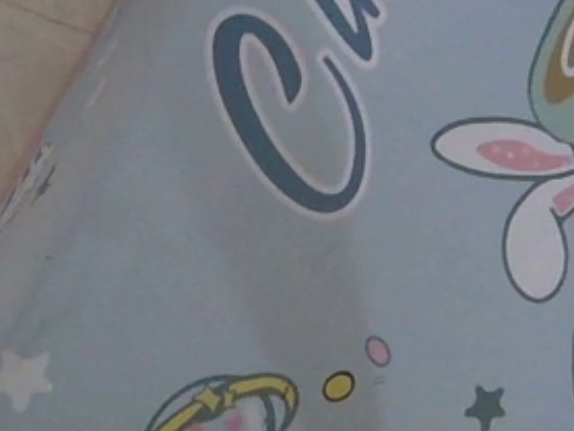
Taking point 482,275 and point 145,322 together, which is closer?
point 145,322

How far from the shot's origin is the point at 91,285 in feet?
0.246

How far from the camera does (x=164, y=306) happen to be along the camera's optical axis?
7.9cm

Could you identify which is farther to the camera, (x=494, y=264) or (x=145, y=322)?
(x=494, y=264)

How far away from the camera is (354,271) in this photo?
0.300ft

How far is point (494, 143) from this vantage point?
105mm

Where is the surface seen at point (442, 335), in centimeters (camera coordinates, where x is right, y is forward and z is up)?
(1.8, 9.8, -1.4)

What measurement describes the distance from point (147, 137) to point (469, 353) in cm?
4.8

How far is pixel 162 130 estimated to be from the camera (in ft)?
0.263

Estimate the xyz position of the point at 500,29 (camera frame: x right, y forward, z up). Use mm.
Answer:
(26, 107, 23)

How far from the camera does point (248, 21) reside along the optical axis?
0.087 meters

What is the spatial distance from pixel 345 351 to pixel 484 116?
35mm

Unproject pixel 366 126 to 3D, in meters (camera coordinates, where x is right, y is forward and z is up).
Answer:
(0.009, 0.094, 0.010)

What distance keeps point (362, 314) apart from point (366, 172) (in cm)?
1.6

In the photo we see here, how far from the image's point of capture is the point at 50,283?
0.073m

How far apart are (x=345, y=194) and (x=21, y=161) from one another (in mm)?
78

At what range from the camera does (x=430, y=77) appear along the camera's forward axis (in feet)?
0.326

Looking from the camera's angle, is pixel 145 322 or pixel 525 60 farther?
pixel 525 60

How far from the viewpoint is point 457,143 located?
10.1 centimetres

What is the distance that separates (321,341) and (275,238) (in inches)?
0.49

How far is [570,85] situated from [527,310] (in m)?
0.032
